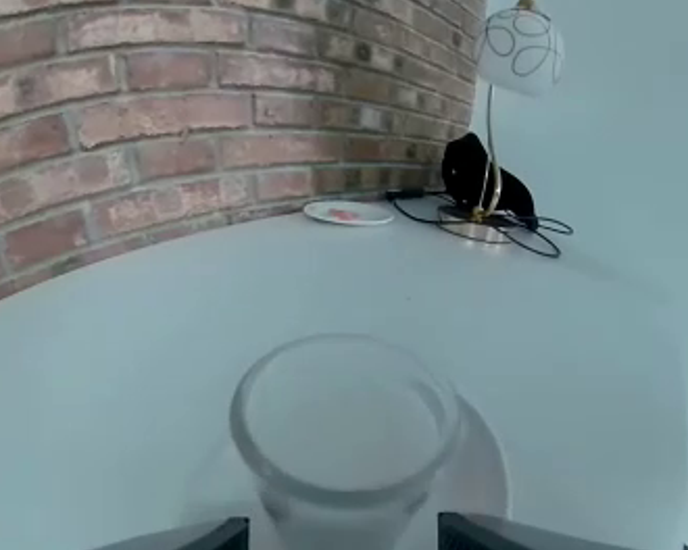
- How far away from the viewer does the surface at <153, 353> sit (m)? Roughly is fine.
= 0.21
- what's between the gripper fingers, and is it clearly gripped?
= A pale see-through cup or bowl is between the fingertips, but it's not clear whether they're touching it.
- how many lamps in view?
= one
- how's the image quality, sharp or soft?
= a bit soft, with a bluish cast
